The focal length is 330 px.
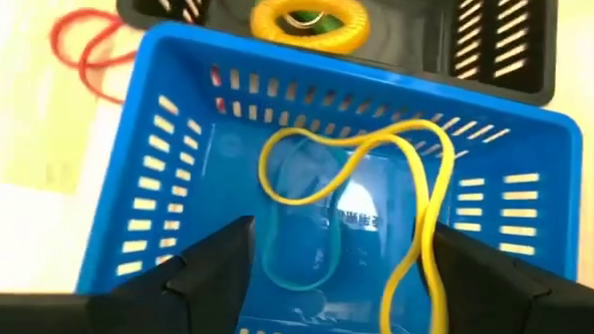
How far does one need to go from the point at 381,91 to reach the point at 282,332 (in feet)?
0.35

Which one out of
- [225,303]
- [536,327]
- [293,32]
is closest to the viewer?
[536,327]

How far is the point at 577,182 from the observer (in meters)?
0.11

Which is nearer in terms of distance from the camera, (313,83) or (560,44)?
(313,83)

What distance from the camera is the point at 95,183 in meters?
0.15

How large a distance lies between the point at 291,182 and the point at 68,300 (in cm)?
11.9

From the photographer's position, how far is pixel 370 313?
15.0 centimetres

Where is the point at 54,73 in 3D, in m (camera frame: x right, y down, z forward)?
(-0.111, -0.043, 0.152)

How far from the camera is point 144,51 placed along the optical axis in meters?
0.10

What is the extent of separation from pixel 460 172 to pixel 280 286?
0.10m

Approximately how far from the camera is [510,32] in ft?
0.46

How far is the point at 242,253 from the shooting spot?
3.56 inches

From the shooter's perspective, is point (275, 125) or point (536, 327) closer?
point (536, 327)

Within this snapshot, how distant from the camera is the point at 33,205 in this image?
0.14m

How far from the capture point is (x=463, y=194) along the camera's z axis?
156 mm

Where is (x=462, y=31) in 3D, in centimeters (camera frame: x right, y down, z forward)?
(8.6, -7.0, 16.8)

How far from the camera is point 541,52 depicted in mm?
123

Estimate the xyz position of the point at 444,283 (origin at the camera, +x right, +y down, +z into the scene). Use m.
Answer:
(0.039, 0.031, 0.084)

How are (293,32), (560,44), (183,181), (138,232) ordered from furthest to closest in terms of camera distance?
1. (560,44)
2. (293,32)
3. (183,181)
4. (138,232)

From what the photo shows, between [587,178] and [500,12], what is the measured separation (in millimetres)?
108

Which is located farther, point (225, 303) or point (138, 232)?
point (138, 232)

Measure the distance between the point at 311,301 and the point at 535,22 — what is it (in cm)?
15.0

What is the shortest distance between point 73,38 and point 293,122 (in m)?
0.11
